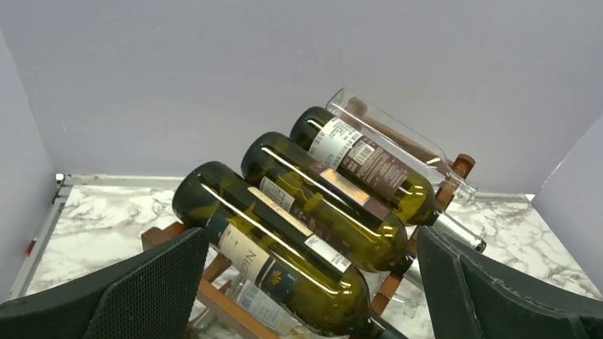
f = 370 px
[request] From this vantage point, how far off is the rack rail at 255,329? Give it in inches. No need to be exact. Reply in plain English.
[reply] About 13 inches from the camera.
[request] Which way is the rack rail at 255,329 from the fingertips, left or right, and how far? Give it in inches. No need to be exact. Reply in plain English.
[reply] My estimate is 2 inches left.
